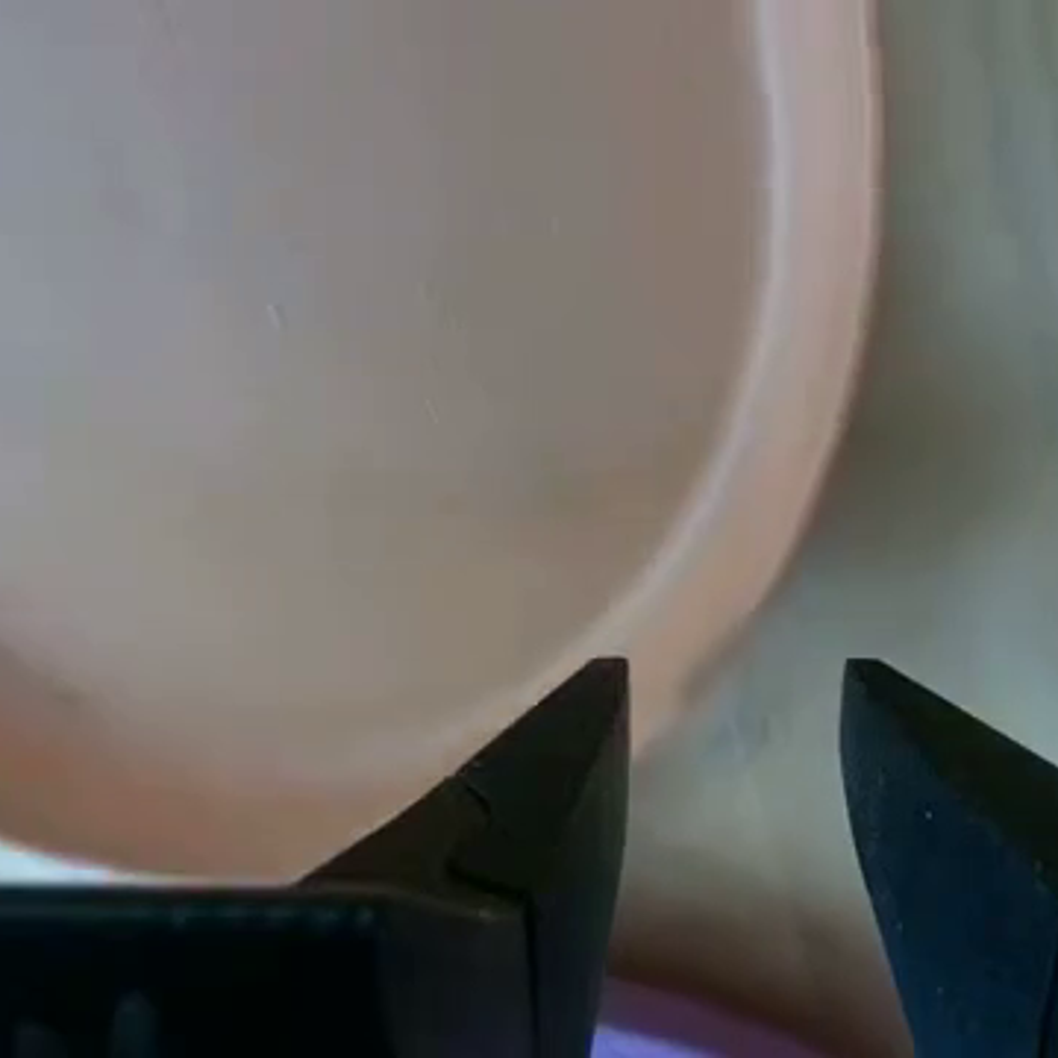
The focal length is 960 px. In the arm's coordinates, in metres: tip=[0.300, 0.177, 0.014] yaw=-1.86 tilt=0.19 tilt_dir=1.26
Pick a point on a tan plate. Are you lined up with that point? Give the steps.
Tan plate: at (292, 321)
Where the gripper would land: (767, 622)
Gap right in the picture: about -0.065 m
Gap up in the picture: about 0.040 m
Picture right, in the arm's axes = (cos(yaw), sin(yaw)) = (cos(-1.86), sin(-1.86)) = (-0.285, -0.958)
Picture up, in the arm's axes = (-sin(yaw), cos(yaw)) = (0.958, -0.285)
Move = gap right * picture right + gap up * picture up = -0.065 * (-0.285, -0.958) + 0.040 * (0.958, -0.285) = (0.057, 0.051) m
Target = tip + move = (0.300, 0.177) + (0.057, 0.051) = (0.357, 0.228) m
Length of the move = sqrt(0.057^2 + 0.051^2) = 0.076 m
Lined up (within 0.02 m)? 0.076 >= 0.02, so no
